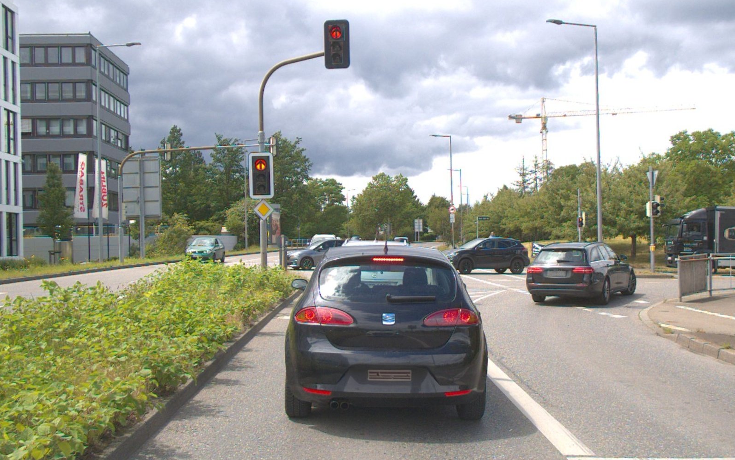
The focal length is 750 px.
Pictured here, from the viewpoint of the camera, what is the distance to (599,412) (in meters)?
6.87

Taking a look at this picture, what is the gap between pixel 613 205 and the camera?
157ft

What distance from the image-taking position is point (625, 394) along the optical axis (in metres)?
7.55

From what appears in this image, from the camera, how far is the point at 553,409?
711 centimetres

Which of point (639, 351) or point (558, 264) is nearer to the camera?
point (639, 351)

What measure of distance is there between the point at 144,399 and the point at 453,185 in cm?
6319

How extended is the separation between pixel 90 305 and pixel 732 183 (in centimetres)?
6398

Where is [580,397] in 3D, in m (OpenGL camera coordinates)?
(2.09, -1.56, -7.30)

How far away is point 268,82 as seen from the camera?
64.8 feet

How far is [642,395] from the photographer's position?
7497 mm

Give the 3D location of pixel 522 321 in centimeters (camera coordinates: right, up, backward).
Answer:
(298, -168, -1432)

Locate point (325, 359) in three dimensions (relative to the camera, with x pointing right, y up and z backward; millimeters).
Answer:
(-333, -974, -5890)

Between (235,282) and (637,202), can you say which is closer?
(235,282)

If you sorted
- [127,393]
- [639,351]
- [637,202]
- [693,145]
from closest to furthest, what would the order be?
[127,393] < [639,351] < [637,202] < [693,145]

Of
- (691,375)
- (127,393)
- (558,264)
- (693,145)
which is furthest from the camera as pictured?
(693,145)

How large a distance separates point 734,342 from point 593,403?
14.5 ft

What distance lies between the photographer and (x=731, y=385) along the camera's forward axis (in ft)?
26.9

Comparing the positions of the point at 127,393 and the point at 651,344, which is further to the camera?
the point at 651,344

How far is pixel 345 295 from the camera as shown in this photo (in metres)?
6.19

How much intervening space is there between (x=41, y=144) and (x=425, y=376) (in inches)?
2957

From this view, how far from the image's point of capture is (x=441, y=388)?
5842 mm

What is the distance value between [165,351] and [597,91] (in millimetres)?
28800

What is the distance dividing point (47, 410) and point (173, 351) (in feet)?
7.76
